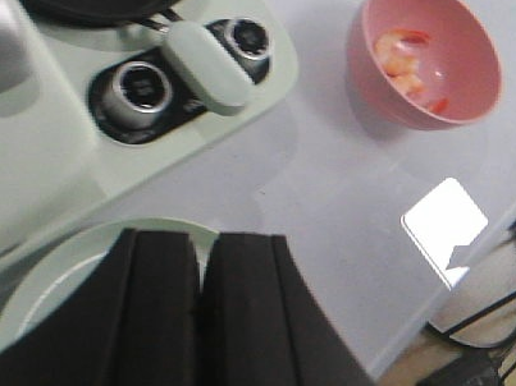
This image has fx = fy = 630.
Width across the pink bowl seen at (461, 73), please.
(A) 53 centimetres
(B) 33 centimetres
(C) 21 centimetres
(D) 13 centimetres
D
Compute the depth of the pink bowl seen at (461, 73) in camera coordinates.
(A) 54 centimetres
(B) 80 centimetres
A
